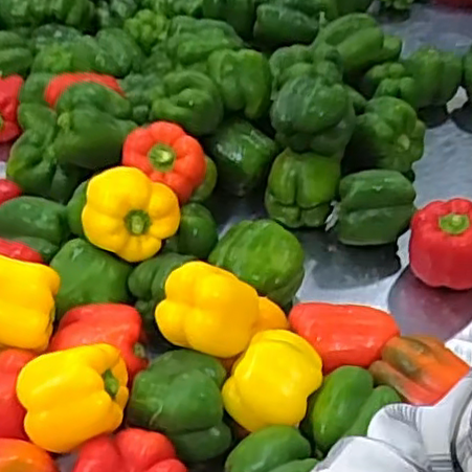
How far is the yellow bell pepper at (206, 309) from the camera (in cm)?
65.0
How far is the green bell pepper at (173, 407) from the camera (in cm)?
64.0
